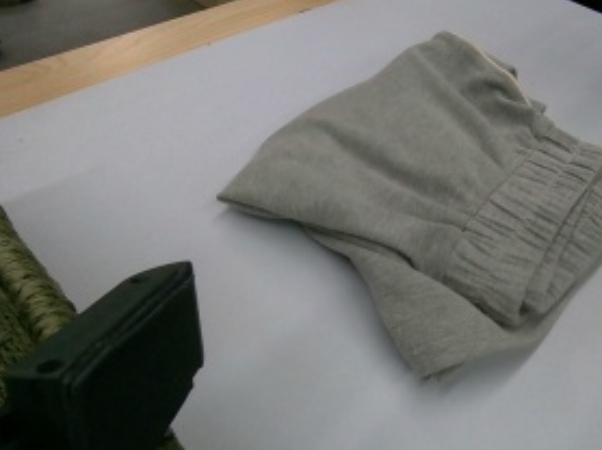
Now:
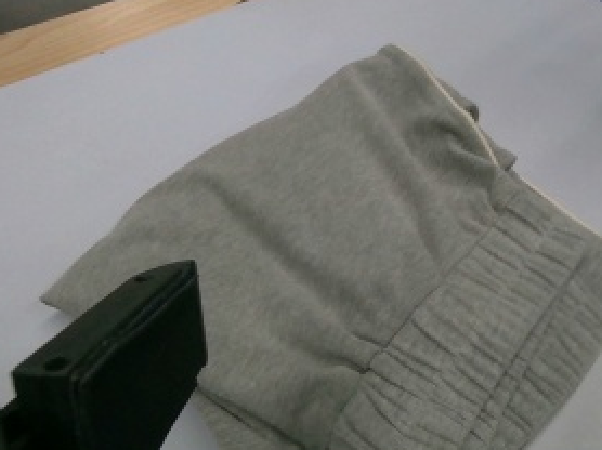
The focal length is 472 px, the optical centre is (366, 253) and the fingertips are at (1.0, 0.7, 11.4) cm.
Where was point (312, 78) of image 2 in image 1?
[384, 58]
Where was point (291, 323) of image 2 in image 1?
[404, 205]
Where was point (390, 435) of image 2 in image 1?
[490, 261]
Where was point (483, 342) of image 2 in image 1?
[542, 211]
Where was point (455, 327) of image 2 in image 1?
[521, 203]
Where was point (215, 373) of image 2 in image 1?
[366, 224]
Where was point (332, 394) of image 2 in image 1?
[447, 237]
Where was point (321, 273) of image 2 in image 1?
[419, 176]
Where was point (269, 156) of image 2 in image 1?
[363, 107]
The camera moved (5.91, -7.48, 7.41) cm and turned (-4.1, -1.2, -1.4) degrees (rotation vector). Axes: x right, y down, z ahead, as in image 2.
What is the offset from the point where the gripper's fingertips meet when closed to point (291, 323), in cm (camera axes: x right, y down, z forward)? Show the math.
Match in image 1: (404, 205)
Lens distortion: small
Corrected for the turn = (404, 205) rotated by (4.1, 1.2, 1.4) degrees = (416, 172)
Parallax in y = 172 - 323 = -151 px
Pixels from centre = 172 - 253 = -81 px
Depth = (focal length * move down - pixels from centre * move ahead) / parallax = (472 * (-7.48) - (-81) * 7.41) / (-151) = (-3530.56 - (-600.21)) / (-151) = -2930.35 / (-151) = 19.4 cm
Right of the camera = (x - centre x) * depth / focal length = (291 - 366) * 19.4 / 472 = -3.1 cm
Down from the camera = (y - centre y) * depth / focal length = (323 - 253) * 19.4 / 472 = 2.9 cm
From the fingertips = (right, down, depth) - fingertips = (-3.1, 2.9, 19.4) - (1.0, 0.7, 11.4) = (-4.1, 2.2, 8.0) cm
If I closed now, would that point be between the fingertips? no
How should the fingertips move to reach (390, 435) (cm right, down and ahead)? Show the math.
Match in image 1: (490, 261)
Lens distortion: small
Corrected for the turn = (490, 261) rotated by (4.1, 1.2, 1.4) degrees = (501, 230)
Parallax in y = 230 - 435 = -205 px
Pixels from centre = 230 - 253 = -23 px
Depth = (focal length * move down - pixels from centre * move ahead) / parallax = (472 * (-7.48) - (-23) * 7.41) / (-205) = (-3530.56 - (-170.43)) / (-205) = -3360.13 / (-205) = 16.4 cm
Right of the camera = (x - centre x) * depth / focal length = (390 - 366) * 16.4 / 472 = 0.8 cm
Down from the camera = (y - centre y) * depth / focal length = (435 - 253) * 16.4 / 472 = 6.3 cm
From the fingertips = (right, down, depth) - fingertips = (0.8, 6.3, 16.4) - (1.0, 0.7, 11.4) = (-0.2, 5.6, 5.0) cm
If I closed now, would that point be between the fingertips? no
